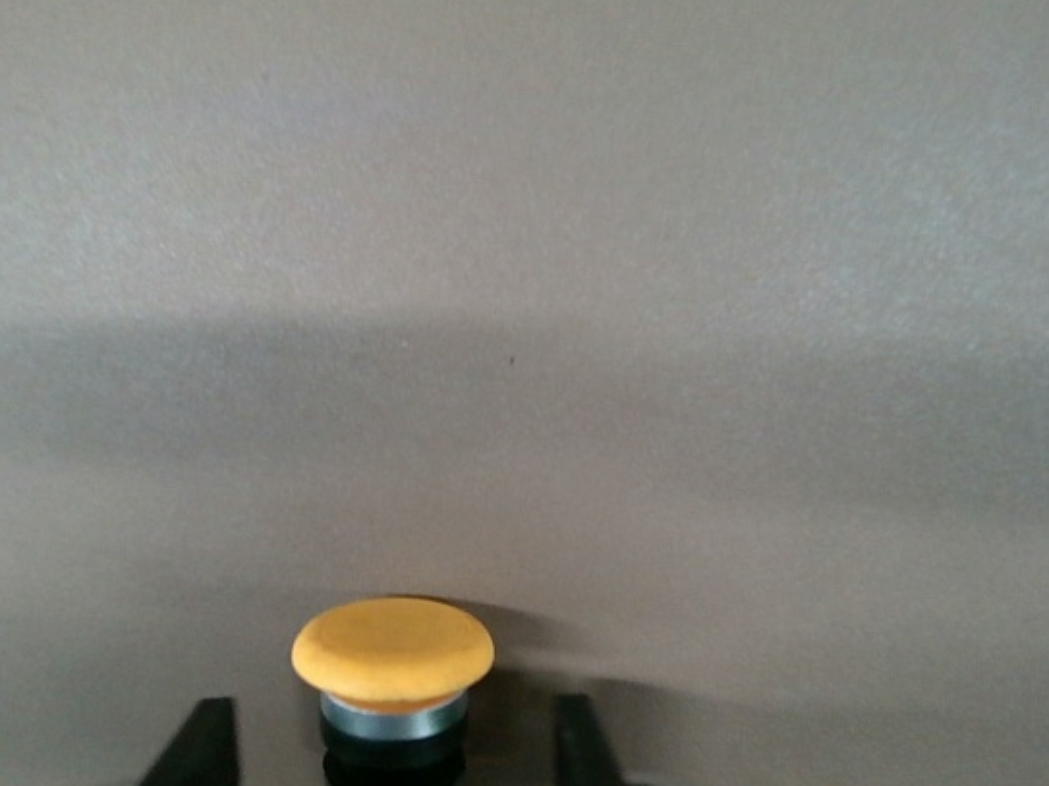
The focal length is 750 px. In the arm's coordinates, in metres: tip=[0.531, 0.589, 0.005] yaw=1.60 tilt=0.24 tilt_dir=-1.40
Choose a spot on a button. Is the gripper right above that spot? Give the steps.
Button: pixel (393, 651)
Going straight down, the gripper lands at: (395, 725)
Gap right in the image: about 0.006 m
Gap up in the image: about 0.026 m
Image right, in the arm's axes = (cos(yaw), sin(yaw)) = (cos(1.60), sin(1.60)) = (-0.029, 1.000)
Image up, in the arm's axes = (-sin(yaw), cos(yaw)) = (-1.000, -0.029)
Move = gap right * image right + gap up * image up = 0.006 * (-0.029, 1.000) + 0.026 * (-1.000, -0.029) = (-0.026, 0.005) m
Goal = tip + move = (0.531, 0.589) + (-0.026, 0.005) = (0.505, 0.594) m
Distance to move = sqrt((-0.026)^2 + 0.005^2) = 0.026 m
Lined up (within 0.02 m)? 0.026 >= 0.02, so no
